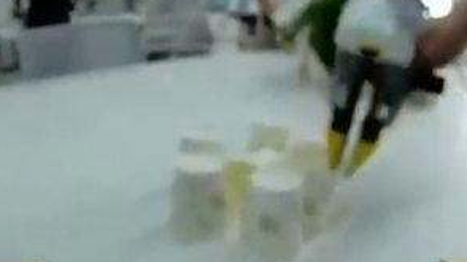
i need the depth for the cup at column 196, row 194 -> 33.6 cm
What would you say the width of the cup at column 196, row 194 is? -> 5.5 cm
